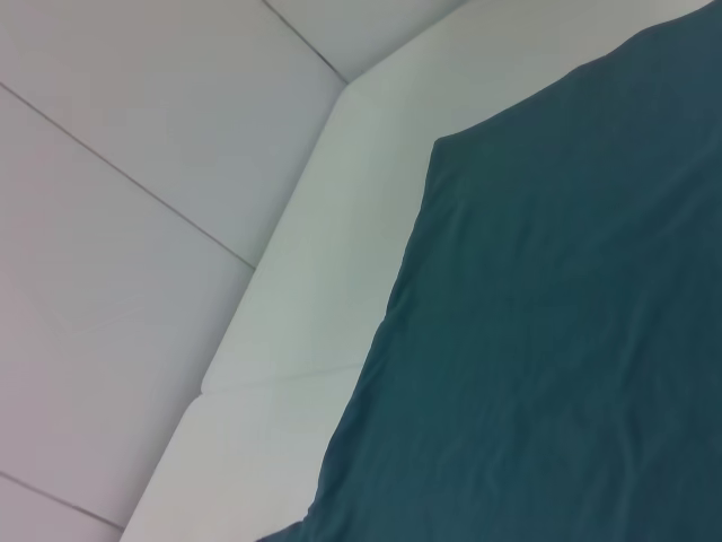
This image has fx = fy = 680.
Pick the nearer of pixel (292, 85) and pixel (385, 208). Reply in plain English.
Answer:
Pixel (385, 208), I think.
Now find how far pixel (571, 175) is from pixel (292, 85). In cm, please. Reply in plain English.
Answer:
About 64.3 cm apart.
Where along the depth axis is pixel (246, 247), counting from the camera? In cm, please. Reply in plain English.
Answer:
About 99.5 cm from the camera.
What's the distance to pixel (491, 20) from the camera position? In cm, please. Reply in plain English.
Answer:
The depth is 86.9 cm.
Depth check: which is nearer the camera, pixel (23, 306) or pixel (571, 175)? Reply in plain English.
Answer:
Pixel (571, 175) is closer to the camera.
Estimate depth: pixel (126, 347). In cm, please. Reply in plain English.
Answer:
86.2 cm from the camera.
